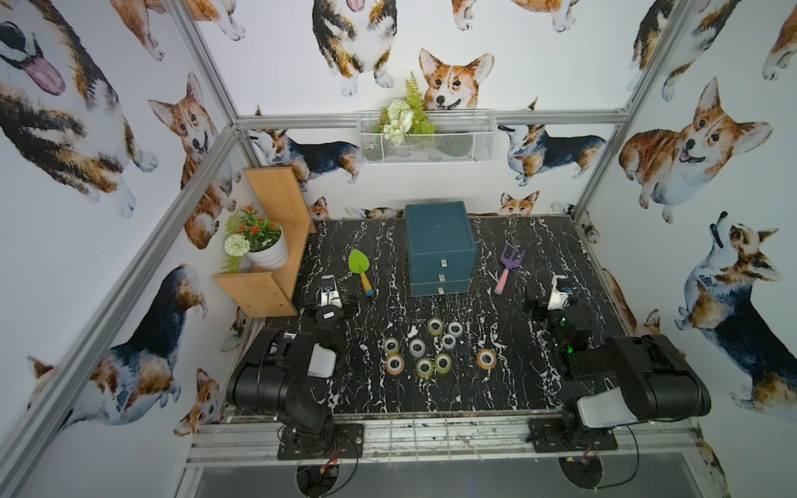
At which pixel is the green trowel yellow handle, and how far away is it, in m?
(358, 262), 1.100 m
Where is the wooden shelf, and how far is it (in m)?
(286, 201), 1.073 m
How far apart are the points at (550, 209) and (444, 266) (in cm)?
65.4
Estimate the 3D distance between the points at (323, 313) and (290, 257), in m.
0.397
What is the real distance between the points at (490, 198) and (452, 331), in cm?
56.1
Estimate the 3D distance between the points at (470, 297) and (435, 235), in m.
0.265
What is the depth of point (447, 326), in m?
0.947
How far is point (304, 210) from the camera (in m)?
1.109
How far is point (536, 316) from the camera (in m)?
0.852
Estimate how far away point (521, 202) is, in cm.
123.7
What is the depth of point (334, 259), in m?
1.123
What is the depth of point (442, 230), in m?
0.898
